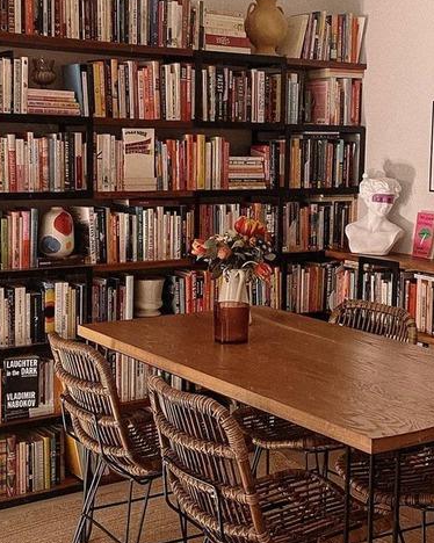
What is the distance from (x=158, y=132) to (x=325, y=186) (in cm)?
104

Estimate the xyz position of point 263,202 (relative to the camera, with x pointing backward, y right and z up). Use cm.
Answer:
(-514, 25, 37)

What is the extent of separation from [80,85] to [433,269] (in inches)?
73.2

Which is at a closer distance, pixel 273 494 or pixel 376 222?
pixel 273 494

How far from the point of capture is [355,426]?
248 centimetres

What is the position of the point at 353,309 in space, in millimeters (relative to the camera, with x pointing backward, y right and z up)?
(-4137, 580, -160)

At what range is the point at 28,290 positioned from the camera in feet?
14.3

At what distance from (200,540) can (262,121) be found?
2207mm

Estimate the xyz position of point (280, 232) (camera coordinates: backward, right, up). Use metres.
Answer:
(-5.18, 0.34, 0.21)

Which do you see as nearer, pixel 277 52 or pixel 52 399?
pixel 52 399

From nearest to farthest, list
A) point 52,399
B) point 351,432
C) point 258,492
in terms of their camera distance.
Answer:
1. point 351,432
2. point 258,492
3. point 52,399

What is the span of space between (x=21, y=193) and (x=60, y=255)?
356 millimetres

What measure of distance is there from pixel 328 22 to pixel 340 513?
127 inches

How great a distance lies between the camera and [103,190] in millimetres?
4525

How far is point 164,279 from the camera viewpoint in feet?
15.8

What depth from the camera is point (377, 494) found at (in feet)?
9.74

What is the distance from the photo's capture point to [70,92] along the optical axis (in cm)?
440

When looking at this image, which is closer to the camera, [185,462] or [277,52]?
[185,462]

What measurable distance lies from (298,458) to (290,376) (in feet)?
7.03

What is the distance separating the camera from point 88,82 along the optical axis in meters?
4.43

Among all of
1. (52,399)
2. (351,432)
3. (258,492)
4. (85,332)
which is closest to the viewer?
(351,432)

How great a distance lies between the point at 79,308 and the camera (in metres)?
4.51

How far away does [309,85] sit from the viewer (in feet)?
17.7
